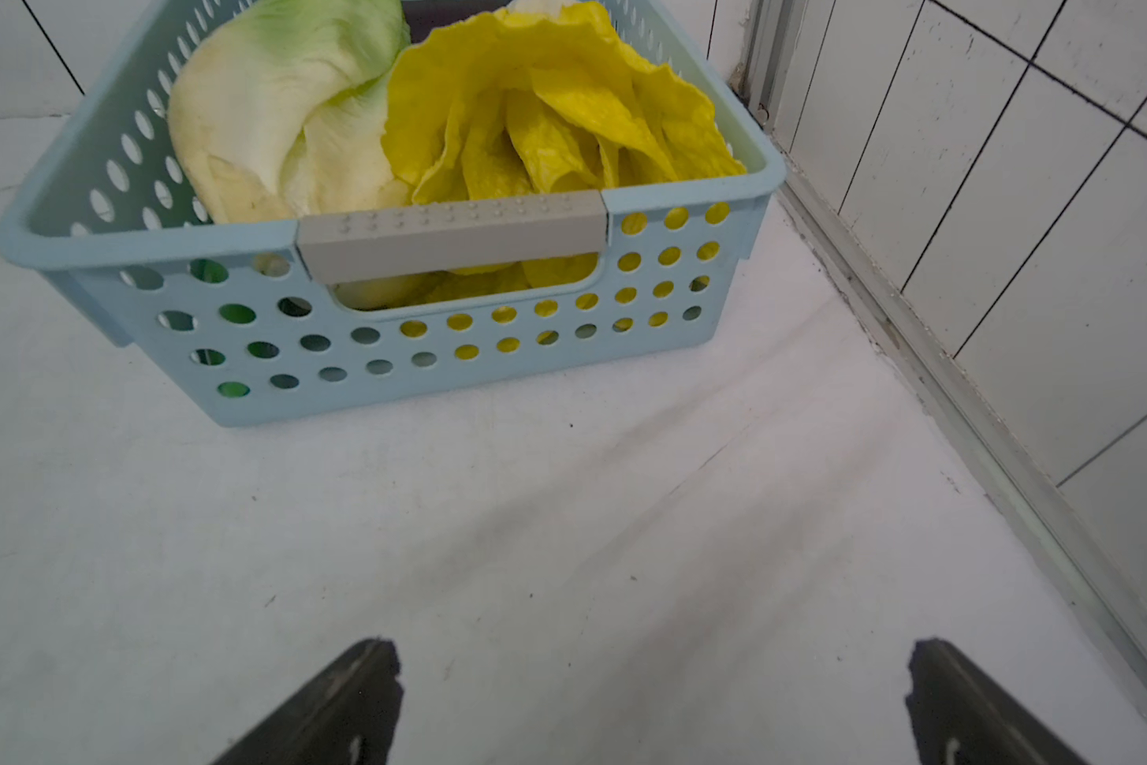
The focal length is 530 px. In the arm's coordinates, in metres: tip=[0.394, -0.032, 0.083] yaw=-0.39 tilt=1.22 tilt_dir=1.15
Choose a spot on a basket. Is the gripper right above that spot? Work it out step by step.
Basket: pixel (214, 295)
Spot straight below the gripper: (632, 749)
Gap right in the image ~ -0.119 m
Gap up in the image ~ 0.079 m
Image right, in the arm's axes = (cos(yaw), sin(yaw)) = (cos(-0.39), sin(-0.39)) = (0.925, -0.380)
Image up, in the arm's axes = (-sin(yaw), cos(yaw)) = (0.380, 0.925)
Move = gap right * image right + gap up * image up = -0.119 * (0.925, -0.380) + 0.079 * (0.380, 0.925) = (-0.080, 0.118) m
Goal = tip + move = (0.394, -0.032) + (-0.080, 0.118) = (0.314, 0.086) m
Distance to move = sqrt((-0.080)**2 + 0.118**2) = 0.143 m
Lined up (within 0.02 m)? 0.143 >= 0.02, so no
